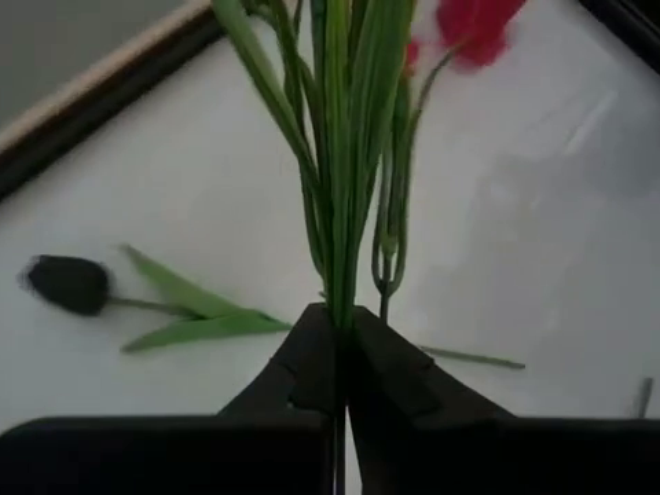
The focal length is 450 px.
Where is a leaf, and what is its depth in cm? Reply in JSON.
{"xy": [245, 323], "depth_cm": 28.4}
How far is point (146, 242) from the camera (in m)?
0.290
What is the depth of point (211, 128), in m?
0.319
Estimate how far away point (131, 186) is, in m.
0.297
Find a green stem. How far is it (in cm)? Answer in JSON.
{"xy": [465, 358], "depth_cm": 31.3}
